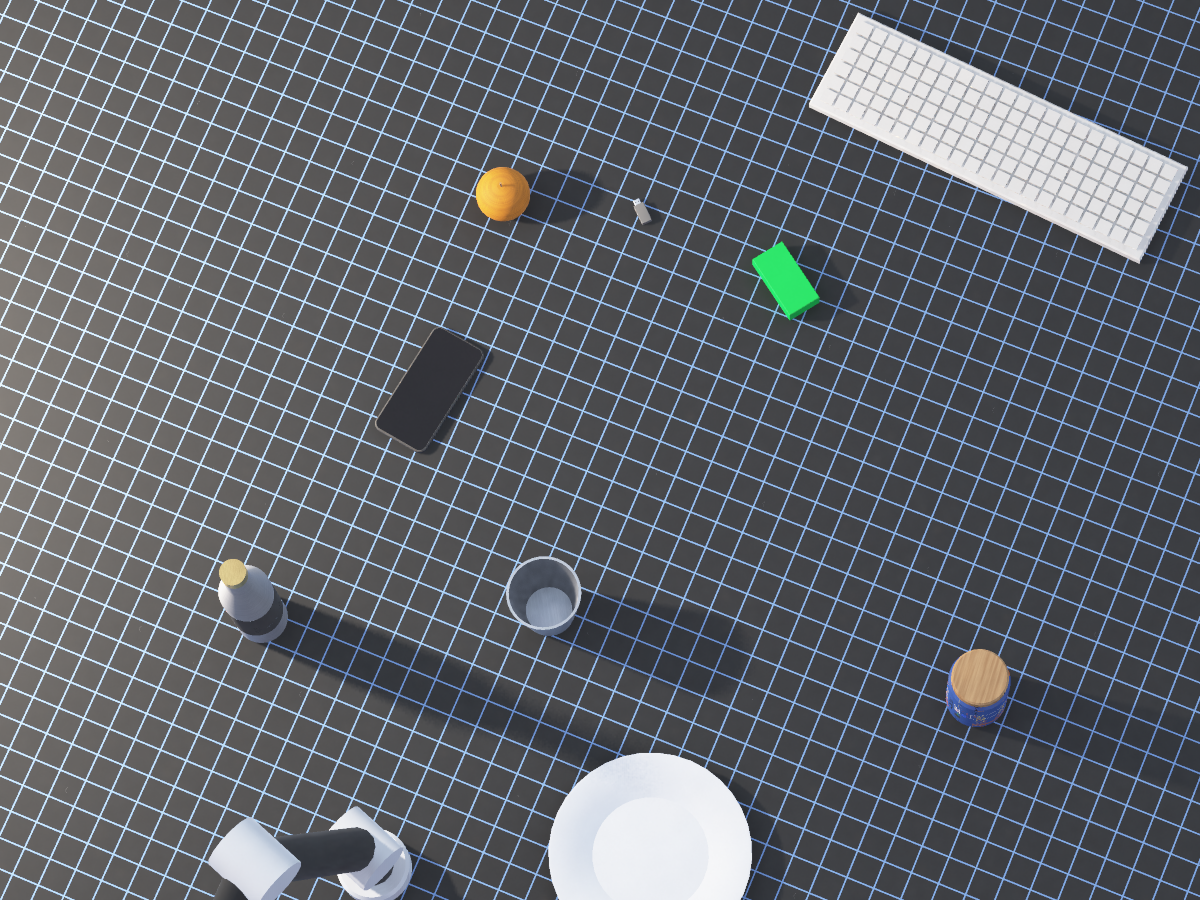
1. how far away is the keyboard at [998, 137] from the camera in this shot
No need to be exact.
Approximately 4.5 meters.
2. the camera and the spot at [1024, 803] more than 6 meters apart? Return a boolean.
false
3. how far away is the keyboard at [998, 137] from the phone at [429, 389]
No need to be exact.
Roughly 0.7 meters in a straight line.
